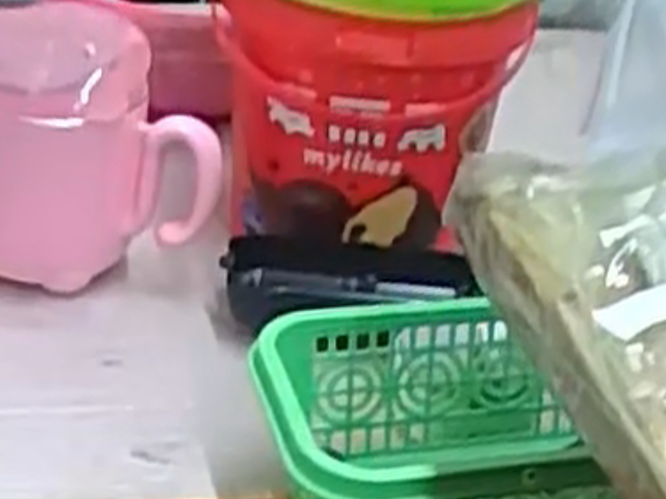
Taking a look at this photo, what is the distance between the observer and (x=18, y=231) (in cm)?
56.2

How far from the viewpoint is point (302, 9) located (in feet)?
1.68

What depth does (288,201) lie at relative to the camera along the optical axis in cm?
56.4

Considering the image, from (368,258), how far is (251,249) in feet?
0.17

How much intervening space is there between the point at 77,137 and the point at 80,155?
1.1 centimetres

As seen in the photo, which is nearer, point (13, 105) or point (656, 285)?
point (656, 285)

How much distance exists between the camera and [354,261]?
0.57 meters

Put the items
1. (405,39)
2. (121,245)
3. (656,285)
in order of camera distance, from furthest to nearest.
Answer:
(121,245), (405,39), (656,285)

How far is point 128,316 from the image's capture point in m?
0.54

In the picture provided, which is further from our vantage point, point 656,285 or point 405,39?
point 405,39

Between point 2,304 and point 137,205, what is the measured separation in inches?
2.65

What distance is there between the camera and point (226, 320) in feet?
1.84

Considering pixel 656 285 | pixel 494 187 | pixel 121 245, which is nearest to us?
pixel 656 285

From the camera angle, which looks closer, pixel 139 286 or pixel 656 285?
pixel 656 285

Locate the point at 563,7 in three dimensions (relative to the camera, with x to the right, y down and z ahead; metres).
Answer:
(0.158, -0.165, 0.921)

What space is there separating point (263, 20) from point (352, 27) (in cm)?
3.6

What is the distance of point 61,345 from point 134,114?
0.09 metres

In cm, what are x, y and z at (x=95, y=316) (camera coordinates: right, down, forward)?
(-9.5, 2.7, 53.9)

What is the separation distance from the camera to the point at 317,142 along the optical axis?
54.2 centimetres

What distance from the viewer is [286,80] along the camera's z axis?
21.10 inches

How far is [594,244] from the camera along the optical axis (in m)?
0.33

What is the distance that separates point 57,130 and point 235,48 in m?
0.08

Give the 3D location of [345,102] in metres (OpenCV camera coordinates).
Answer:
(0.005, -0.057, 0.525)
